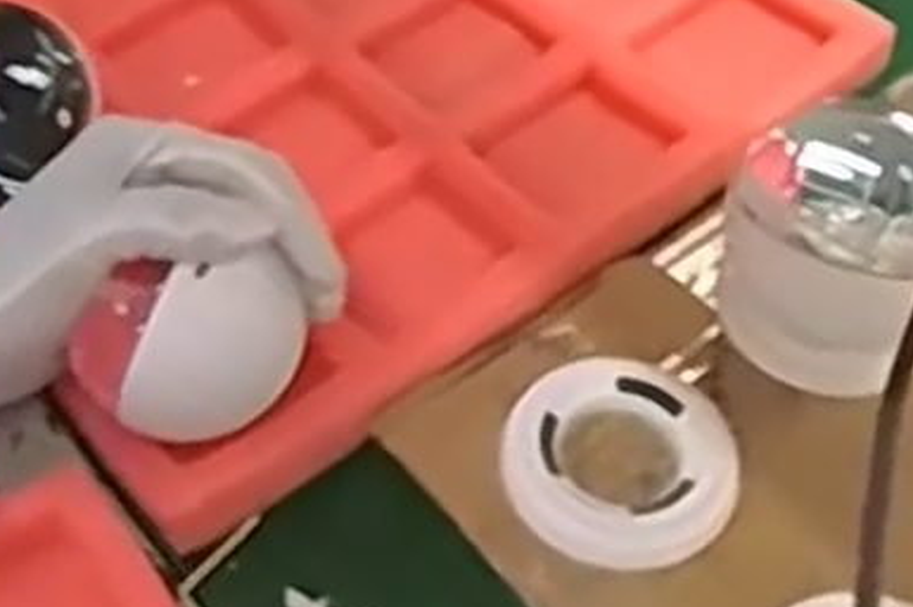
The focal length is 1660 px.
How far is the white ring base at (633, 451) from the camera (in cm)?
52.4
